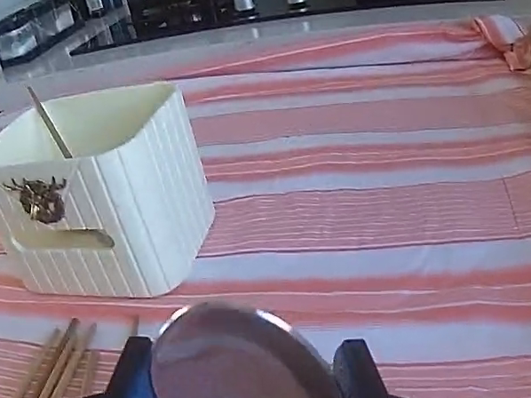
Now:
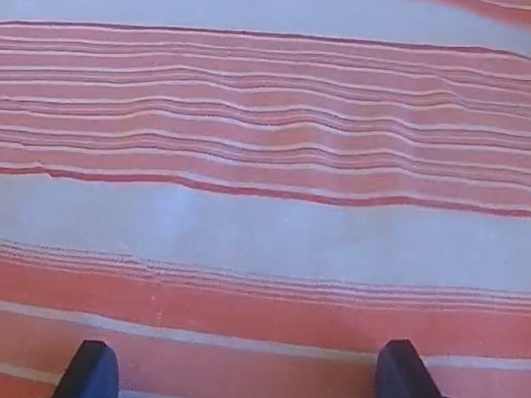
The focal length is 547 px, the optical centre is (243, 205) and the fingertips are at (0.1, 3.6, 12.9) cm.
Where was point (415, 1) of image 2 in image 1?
[464, 323]
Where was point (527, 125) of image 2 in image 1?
out of view
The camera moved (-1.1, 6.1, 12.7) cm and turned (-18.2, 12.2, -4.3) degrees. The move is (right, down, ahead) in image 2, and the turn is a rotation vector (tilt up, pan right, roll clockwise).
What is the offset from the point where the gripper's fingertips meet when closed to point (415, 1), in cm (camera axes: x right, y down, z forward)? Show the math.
Match in image 1: (464, 323)
Lens distortion: too large to triangulate
Depth ≈ 22.0 cm
Right of the camera ≈ 7.5 cm
Down from the camera ≈ -9.0 cm
From the fingertips = (right, down, depth) - fingertips = (7.5, -9.0, 22.0) - (0.1, 3.6, 12.9) = (7.4, -12.6, 9.1) cm
Would closing now pinch that exact spot? no
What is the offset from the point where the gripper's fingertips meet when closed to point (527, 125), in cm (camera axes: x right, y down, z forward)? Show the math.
Match in image 1: out of view, so can't triangulate
Depth ≈ 17.1 cm
Right of the camera ≈ 9.9 cm
Down from the camera ≈ -2.8 cm
From the fingertips = (right, down, depth) - fingertips = (9.9, -2.8, 17.1) - (0.1, 3.6, 12.9) = (9.8, -6.4, 4.2) cm
Would closing now pinch that exact spot? no
